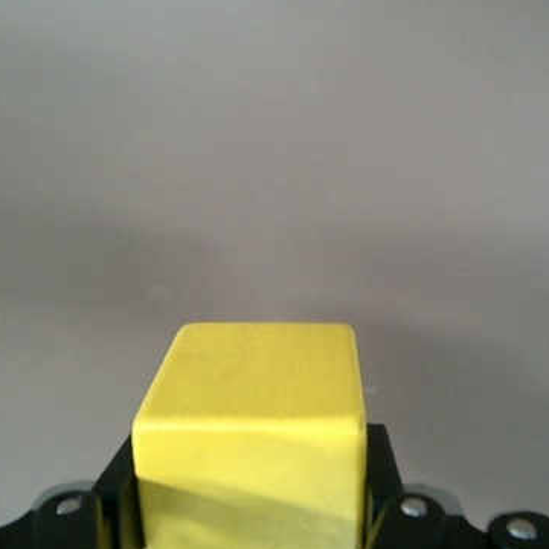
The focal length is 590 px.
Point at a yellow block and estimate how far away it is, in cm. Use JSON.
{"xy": [249, 426], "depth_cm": 12.3}
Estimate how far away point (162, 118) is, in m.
0.27
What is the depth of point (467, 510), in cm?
30.7
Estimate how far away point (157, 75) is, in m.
0.27
